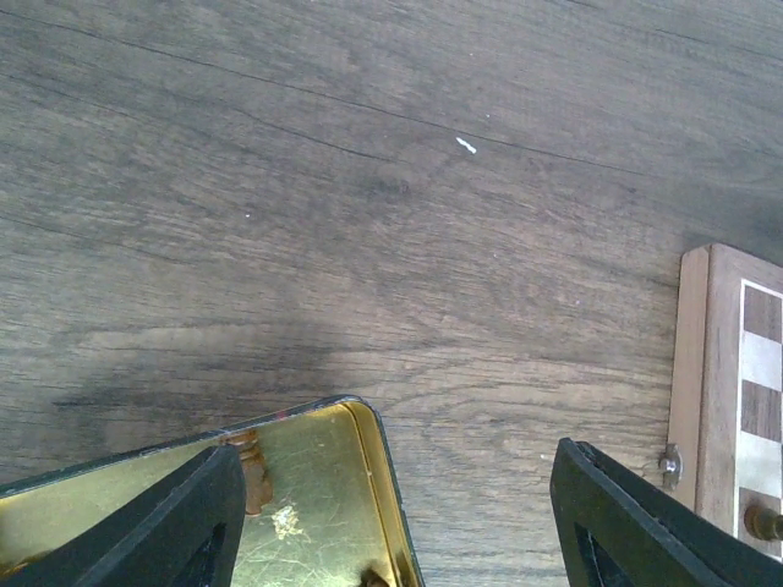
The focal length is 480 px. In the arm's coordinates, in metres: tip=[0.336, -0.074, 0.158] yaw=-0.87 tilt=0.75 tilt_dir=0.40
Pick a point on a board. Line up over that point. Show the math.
Board: at (724, 418)
Where the gripper would land: (318, 450)
Error right in the image ≈ 0.228 m
Error up in the image ≈ 0.014 m
Image right, in the arm's axes = (cos(yaw), sin(yaw)) = (cos(-0.87), sin(-0.87)) = (0.645, -0.764)
Image up, in the arm's axes = (-sin(yaw), cos(yaw)) = (0.764, 0.645)
Move = error right × image right + error up × image up = 0.228 × (0.645, -0.764) + 0.014 × (0.764, 0.645) = (0.158, -0.165) m
Target = tip + move = (0.336, -0.074) + (0.158, -0.165) = (0.494, -0.239) m
Distance to move = √(0.158² + (-0.165)²) = 0.228 m
Lined up before the move (within 0.02 m)? 0.228 ≥ 0.02, so no
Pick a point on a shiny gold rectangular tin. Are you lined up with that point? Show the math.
Shiny gold rectangular tin: at (333, 522)
Where the gripper would land: (318, 450)
Error right in the image ≈ 0.008 m
Error up in the image ≈ -0.033 m
Image right, in the arm's axes = (cos(yaw), sin(yaw)) = (cos(-0.87), sin(-0.87)) = (0.645, -0.764)
Image up, in the arm's axes = (-sin(yaw), cos(yaw)) = (0.764, 0.645)
Move = error right × image right + error up × image up = 0.008 × (0.645, -0.764) + (-0.033) × (0.764, 0.645) = (-0.020, -0.027) m
Target = tip + move = (0.336, -0.074) + (-0.020, -0.027) = (0.316, -0.101) m
Distance to move = √((-0.020)² + (-0.027)²) = 0.034 m
Lined up (within 0.02 m)? 0.034 ≥ 0.02, so no
